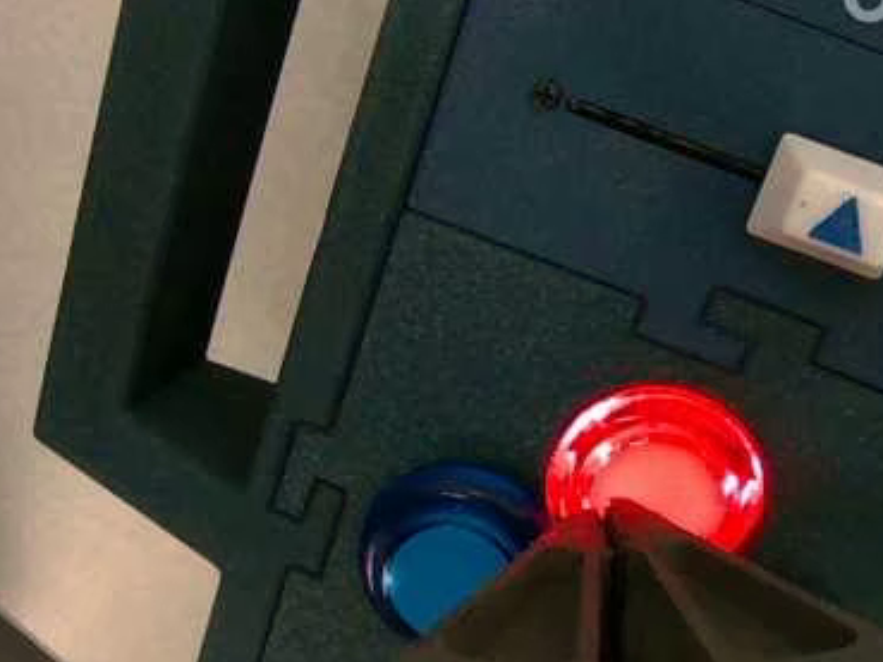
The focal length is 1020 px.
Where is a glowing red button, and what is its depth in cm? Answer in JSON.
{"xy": [654, 445], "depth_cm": 14.8}
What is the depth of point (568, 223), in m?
0.145
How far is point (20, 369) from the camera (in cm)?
26.0
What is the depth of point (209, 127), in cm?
15.1
